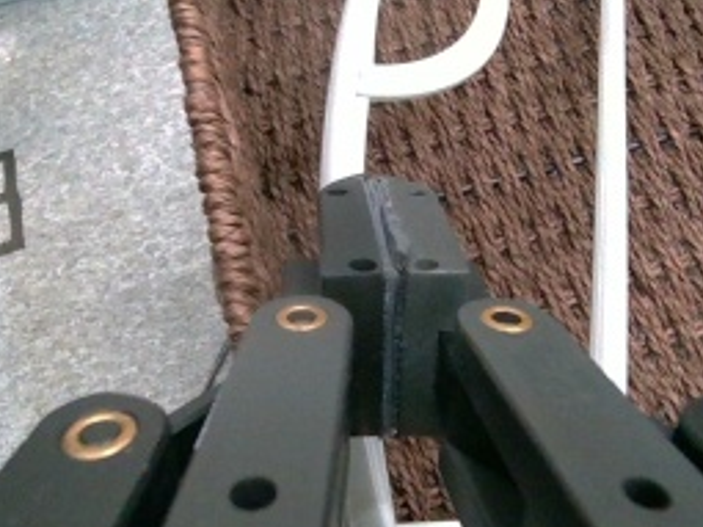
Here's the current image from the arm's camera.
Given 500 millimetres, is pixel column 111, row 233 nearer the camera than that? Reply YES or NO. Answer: NO.
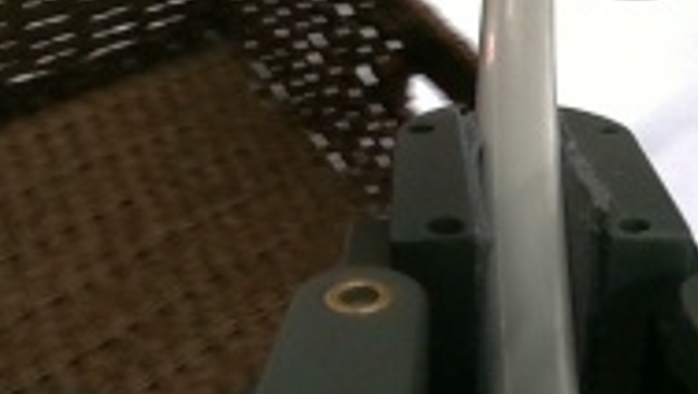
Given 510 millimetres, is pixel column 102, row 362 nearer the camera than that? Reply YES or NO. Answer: YES.
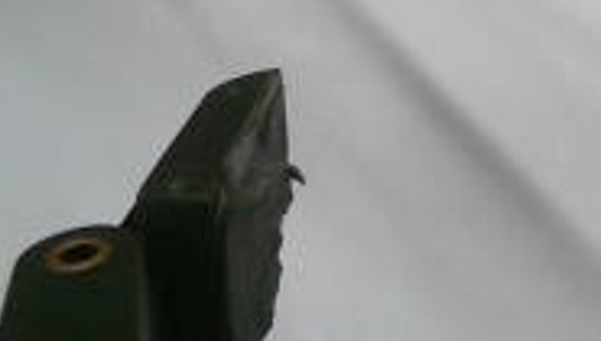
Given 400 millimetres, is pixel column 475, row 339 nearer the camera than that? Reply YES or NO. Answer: YES.
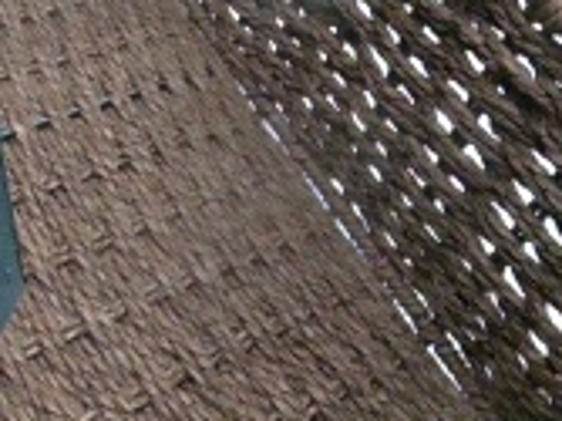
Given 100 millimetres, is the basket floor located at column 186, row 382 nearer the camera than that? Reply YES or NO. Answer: NO.
